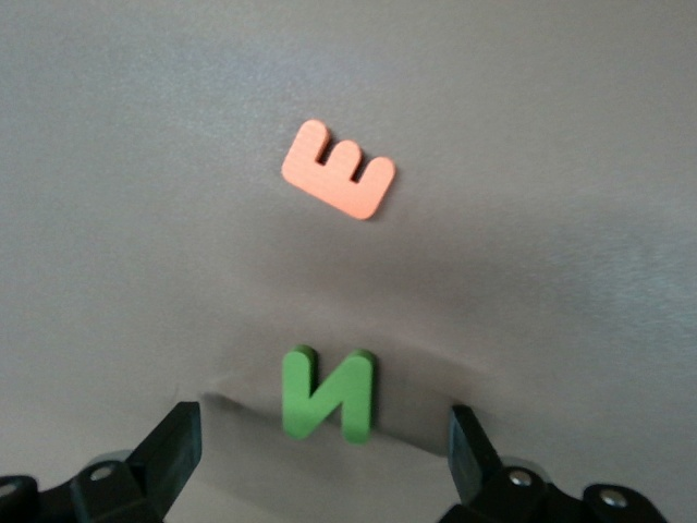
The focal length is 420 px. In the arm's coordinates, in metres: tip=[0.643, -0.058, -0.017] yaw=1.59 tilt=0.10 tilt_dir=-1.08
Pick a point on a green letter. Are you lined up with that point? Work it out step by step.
Green letter: pixel (308, 403)
Going straight down, the gripper lands at: (325, 425)
Error right in the picture: about -0.002 m
Error up in the picture: about 0.019 m
Picture right, in the arm's axes = (cos(yaw), sin(yaw)) = (cos(1.59), sin(1.59)) = (-0.019, 1.000)
Picture up, in the arm's axes = (-sin(yaw), cos(yaw)) = (-1.000, -0.019)
Move = error right * picture right + error up * picture up = -0.002 * (-0.019, 1.000) + 0.019 * (-1.000, -0.019) = (-0.019, -0.002) m
New position = tip + move = (0.643, -0.058) + (-0.019, -0.002) = (0.624, -0.060) m
Length of the move = sqrt((-0.019)^2 + (-0.002)^2) = 0.019 m
Lined up (within 0.02 m)? 0.019 < 0.02, so yes
